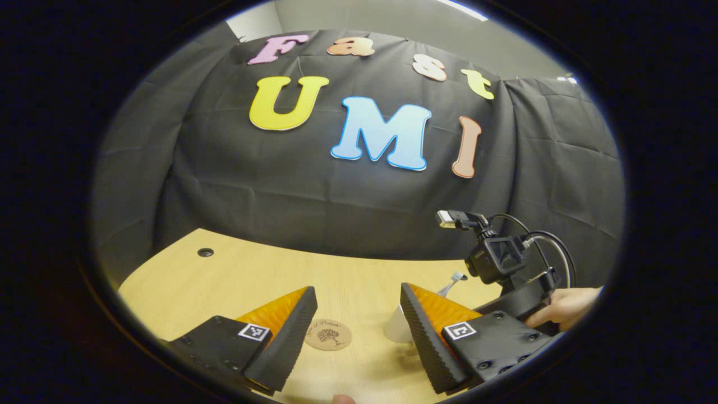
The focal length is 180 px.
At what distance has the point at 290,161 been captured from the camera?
702 mm

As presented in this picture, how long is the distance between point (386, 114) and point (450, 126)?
32.1cm

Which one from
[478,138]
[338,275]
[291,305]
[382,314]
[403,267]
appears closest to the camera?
[291,305]

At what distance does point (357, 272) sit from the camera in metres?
0.539

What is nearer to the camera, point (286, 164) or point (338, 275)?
point (338, 275)

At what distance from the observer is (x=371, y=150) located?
0.725 meters

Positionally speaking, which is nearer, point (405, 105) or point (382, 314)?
point (382, 314)

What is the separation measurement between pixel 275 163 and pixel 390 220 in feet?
1.885

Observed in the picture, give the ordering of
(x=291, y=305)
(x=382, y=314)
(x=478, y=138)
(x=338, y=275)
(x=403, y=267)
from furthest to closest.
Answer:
(x=478, y=138) → (x=403, y=267) → (x=338, y=275) → (x=382, y=314) → (x=291, y=305)

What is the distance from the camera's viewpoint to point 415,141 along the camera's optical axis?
0.720m

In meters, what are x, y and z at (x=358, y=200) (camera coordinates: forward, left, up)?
(0.759, 0.004, 0.027)

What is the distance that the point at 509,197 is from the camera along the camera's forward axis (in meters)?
0.772

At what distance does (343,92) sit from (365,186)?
516 millimetres

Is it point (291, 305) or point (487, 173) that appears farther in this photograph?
point (487, 173)

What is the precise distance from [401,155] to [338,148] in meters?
0.273

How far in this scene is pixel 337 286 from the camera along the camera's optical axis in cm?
44.5

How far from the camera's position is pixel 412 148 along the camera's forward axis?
72.6 cm

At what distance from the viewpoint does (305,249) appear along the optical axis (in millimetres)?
775

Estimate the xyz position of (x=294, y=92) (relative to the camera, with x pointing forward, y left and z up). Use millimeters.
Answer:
(647, 307, 612)

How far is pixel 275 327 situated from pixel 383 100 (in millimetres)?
891

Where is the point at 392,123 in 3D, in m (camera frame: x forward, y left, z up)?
(0.704, -0.146, 0.412)

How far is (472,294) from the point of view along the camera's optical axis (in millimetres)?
442

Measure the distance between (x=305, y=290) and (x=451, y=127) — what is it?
91.4 centimetres
